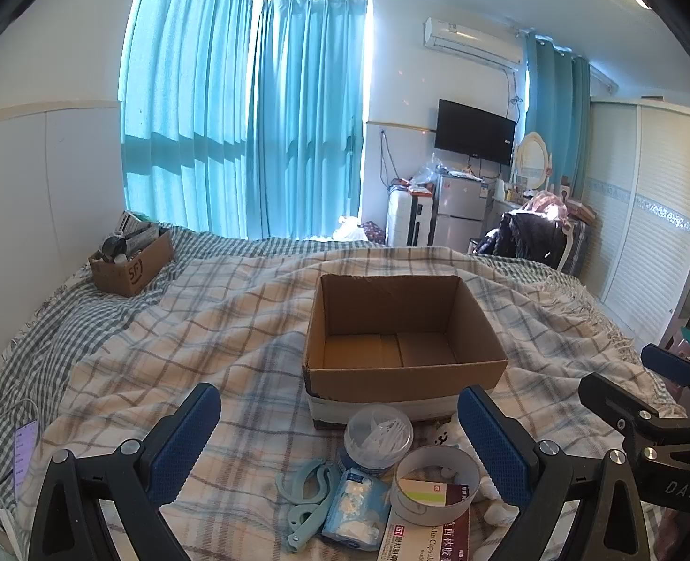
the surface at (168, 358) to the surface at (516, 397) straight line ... 48.7cm
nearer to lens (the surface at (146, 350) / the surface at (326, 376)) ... the surface at (326, 376)
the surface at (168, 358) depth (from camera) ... 33.1cm
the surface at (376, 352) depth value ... 43.3cm
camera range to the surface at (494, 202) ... 227.6cm
